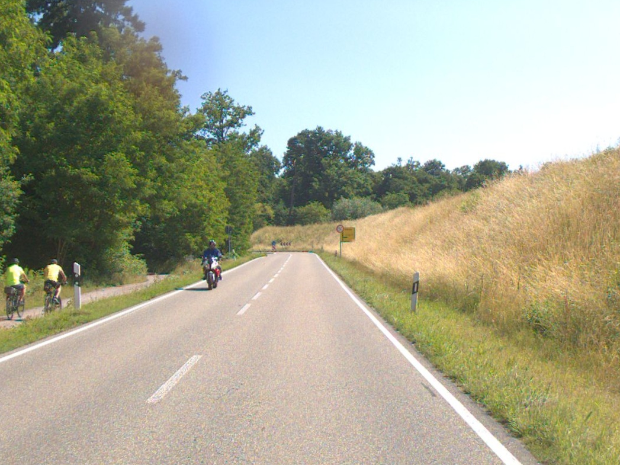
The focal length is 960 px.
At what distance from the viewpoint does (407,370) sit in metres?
11.8

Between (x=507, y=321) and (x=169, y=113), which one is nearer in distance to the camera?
(x=507, y=321)

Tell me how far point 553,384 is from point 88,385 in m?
5.00

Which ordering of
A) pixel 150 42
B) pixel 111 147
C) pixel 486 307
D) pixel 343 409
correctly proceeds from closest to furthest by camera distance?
pixel 343 409, pixel 486 307, pixel 111 147, pixel 150 42

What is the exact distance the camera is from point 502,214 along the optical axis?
32.3 meters

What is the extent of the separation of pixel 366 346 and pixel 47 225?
35.5 m

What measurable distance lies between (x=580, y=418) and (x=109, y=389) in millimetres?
4877

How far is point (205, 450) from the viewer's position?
23.3ft

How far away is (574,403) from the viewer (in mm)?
8111

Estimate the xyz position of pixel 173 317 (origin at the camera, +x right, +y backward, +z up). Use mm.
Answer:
(-2824, -19888, -1694)

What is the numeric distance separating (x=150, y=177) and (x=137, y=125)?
2495 mm

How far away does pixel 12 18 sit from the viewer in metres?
22.3

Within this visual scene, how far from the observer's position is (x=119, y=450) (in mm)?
7050

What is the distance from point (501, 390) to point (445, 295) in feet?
51.0

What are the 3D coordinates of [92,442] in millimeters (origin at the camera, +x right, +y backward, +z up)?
(-1656, -7301, -1528)

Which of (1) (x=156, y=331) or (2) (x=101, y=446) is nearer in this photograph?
(2) (x=101, y=446)

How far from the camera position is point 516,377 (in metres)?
9.78

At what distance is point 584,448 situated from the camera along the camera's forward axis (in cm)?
682

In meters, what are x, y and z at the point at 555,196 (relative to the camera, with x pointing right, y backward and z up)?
(7.24, -28.12, 1.00)

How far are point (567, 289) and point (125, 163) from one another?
32.2 metres

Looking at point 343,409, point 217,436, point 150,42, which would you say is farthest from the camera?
point 150,42

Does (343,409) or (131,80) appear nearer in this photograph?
(343,409)

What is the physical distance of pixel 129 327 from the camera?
692 inches
